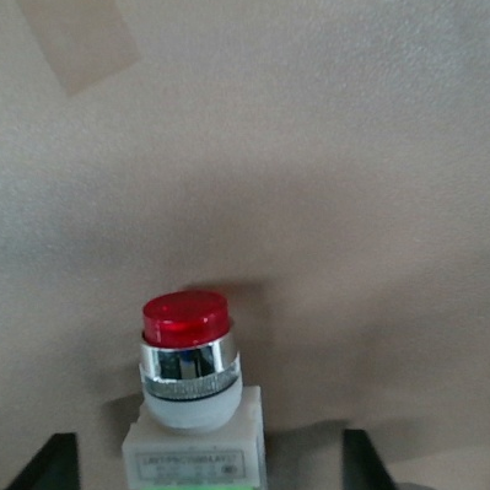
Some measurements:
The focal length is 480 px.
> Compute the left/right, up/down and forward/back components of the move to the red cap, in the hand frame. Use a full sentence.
To land the fingertips on the red cap, translate the gripper 0.4 centimeters left, 5.2 centimeters up and 3.9 centimeters back.
